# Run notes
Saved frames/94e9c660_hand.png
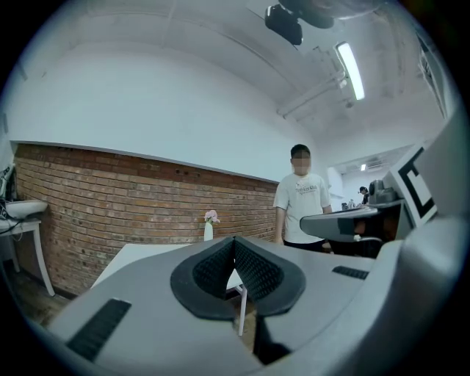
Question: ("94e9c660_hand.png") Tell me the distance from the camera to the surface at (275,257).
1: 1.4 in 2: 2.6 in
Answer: 2: 2.6 in

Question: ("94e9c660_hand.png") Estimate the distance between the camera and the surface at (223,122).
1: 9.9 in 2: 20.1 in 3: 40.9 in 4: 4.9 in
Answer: 3: 40.9 in

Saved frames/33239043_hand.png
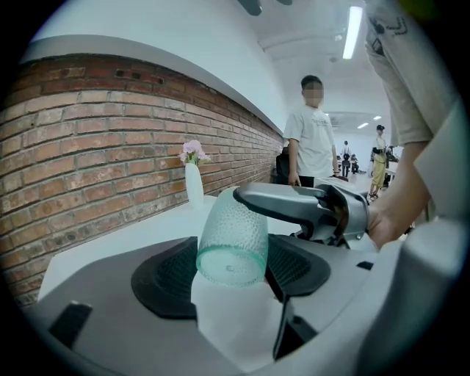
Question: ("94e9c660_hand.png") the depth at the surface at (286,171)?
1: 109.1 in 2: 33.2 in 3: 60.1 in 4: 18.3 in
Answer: 3: 60.1 in

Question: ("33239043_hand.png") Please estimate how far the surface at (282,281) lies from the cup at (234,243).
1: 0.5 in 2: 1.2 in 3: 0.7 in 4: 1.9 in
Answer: 4: 1.9 in

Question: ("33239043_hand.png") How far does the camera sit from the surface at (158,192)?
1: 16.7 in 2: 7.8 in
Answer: 1: 16.7 in

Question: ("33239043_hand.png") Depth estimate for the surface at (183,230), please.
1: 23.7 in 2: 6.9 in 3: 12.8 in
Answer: 3: 12.8 in

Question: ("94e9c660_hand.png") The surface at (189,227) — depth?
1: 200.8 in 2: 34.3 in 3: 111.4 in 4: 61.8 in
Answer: 2: 34.3 in

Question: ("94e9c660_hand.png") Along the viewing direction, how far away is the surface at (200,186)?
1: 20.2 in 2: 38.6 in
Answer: 2: 38.6 in

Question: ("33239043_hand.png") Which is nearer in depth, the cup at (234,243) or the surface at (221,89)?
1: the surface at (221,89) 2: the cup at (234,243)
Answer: 2: the cup at (234,243)

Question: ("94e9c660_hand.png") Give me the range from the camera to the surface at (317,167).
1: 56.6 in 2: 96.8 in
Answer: 2: 96.8 in

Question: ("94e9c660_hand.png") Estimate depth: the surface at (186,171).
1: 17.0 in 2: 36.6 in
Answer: 2: 36.6 in

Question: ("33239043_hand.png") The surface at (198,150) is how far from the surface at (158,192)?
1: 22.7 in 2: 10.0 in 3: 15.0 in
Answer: 2: 10.0 in

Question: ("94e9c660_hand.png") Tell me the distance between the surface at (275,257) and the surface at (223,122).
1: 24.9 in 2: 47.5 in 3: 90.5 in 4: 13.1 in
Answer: 2: 47.5 in

